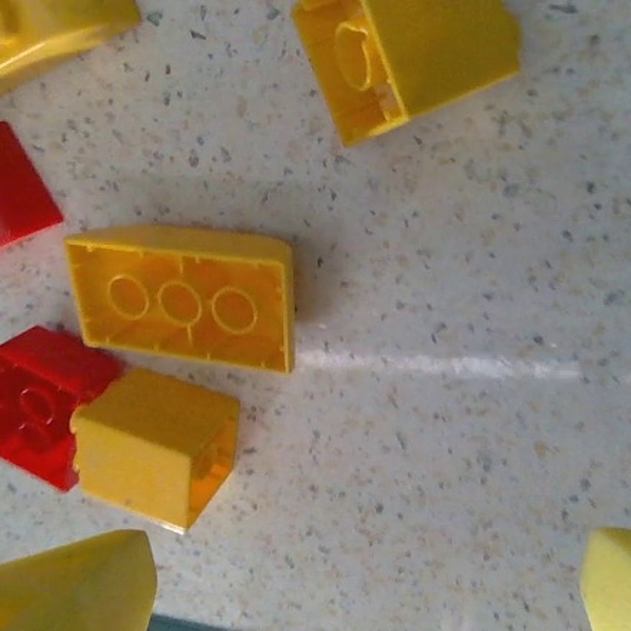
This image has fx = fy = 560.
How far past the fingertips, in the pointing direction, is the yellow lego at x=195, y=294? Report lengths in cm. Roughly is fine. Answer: Roughly 7 centimetres.
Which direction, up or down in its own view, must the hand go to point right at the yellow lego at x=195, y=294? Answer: Up.
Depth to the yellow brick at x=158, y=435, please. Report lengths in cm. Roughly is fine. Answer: Roughly 16 centimetres.
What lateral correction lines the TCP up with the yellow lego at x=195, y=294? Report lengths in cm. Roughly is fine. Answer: 4 centimetres to the left.
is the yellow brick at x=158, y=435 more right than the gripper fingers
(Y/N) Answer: N.
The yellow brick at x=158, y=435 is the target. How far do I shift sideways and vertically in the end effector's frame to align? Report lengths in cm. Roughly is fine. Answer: 6 centimetres to the left, 2 centimetres down.
